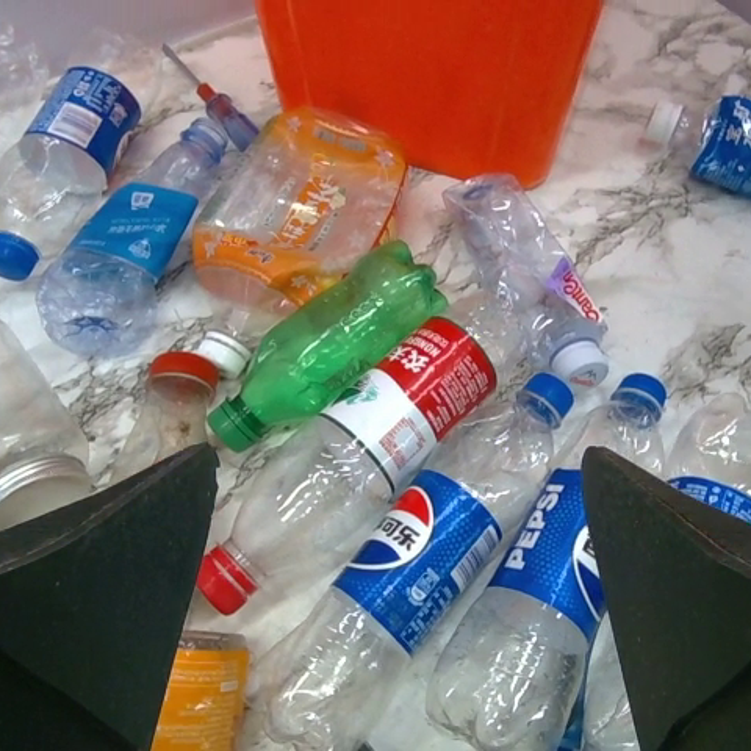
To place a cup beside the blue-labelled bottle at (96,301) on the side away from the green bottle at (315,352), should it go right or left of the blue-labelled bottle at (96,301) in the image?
left
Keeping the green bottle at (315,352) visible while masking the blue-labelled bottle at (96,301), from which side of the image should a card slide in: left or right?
left
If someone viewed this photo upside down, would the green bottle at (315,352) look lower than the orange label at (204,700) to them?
yes
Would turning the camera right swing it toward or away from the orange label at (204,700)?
away from
